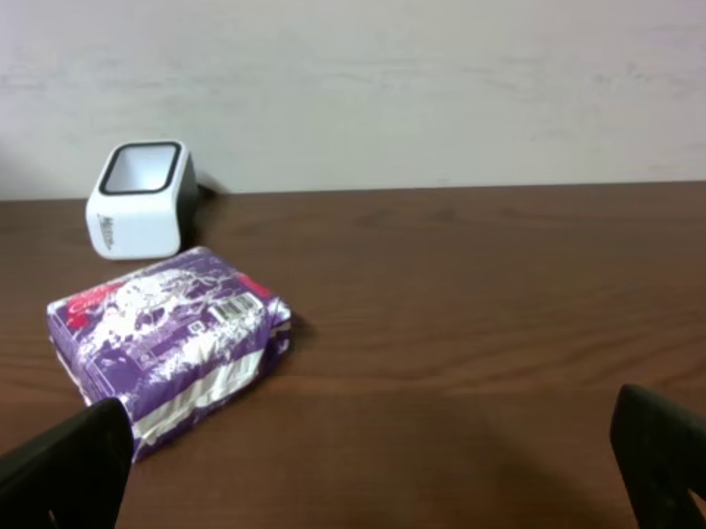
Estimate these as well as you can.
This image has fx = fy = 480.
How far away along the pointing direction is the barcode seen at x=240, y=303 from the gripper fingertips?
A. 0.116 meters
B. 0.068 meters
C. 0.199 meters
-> C
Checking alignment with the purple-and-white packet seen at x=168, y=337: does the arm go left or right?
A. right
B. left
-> B
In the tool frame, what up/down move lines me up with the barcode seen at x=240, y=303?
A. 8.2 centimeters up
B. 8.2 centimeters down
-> B
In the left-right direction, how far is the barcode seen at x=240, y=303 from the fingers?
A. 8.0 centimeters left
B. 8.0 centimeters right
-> A
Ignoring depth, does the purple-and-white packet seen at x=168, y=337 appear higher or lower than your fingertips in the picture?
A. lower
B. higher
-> B
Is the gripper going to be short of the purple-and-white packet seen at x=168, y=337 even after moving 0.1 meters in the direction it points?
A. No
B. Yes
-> B
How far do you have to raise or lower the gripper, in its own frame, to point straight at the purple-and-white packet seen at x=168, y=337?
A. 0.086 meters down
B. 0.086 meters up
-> A
